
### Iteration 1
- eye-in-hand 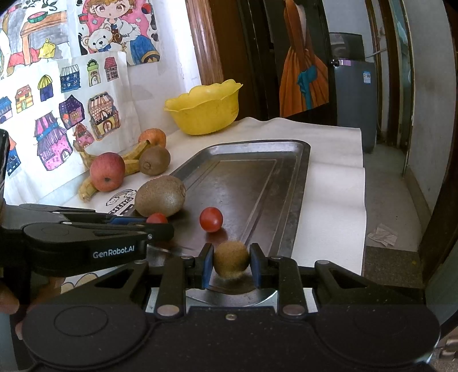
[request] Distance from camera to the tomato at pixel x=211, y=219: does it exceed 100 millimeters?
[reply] Yes

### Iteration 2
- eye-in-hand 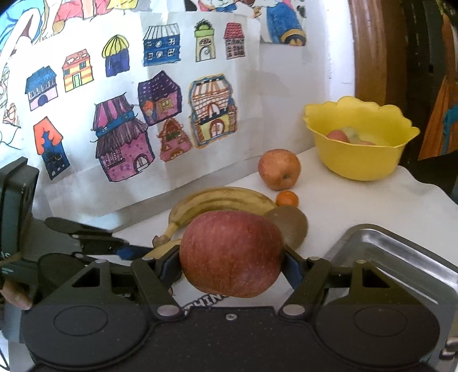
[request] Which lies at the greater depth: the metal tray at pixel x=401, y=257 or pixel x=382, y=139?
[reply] Pixel x=382, y=139
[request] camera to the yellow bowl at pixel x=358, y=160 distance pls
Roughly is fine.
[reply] ~282 millimeters
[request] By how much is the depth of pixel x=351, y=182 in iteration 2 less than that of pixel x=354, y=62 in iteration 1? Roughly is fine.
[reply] 925 millimeters
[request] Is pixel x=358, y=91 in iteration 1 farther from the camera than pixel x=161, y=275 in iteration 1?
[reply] Yes
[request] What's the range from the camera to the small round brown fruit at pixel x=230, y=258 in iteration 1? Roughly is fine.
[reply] ~127 millimeters
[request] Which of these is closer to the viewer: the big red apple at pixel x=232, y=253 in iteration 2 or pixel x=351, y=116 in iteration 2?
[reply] The big red apple at pixel x=232, y=253 in iteration 2
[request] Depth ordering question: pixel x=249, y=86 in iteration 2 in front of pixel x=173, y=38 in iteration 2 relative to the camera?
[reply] No
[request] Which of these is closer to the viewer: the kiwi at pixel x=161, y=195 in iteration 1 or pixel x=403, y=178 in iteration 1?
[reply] The kiwi at pixel x=161, y=195 in iteration 1
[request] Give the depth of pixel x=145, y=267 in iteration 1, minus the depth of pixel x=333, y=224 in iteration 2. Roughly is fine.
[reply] -177 millimeters
